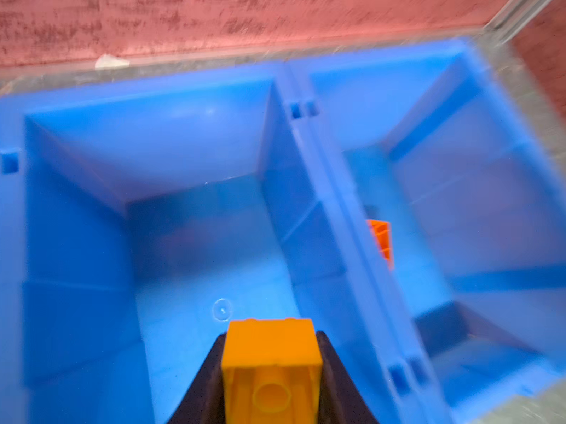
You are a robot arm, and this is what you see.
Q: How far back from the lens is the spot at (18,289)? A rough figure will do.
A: approximately 0.09 m
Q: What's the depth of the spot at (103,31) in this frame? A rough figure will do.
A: approximately 0.25 m
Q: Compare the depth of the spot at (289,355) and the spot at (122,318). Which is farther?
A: the spot at (122,318)
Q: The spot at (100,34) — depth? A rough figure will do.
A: approximately 0.25 m
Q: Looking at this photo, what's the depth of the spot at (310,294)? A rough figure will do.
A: approximately 0.18 m
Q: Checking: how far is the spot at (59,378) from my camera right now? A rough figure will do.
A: approximately 0.10 m
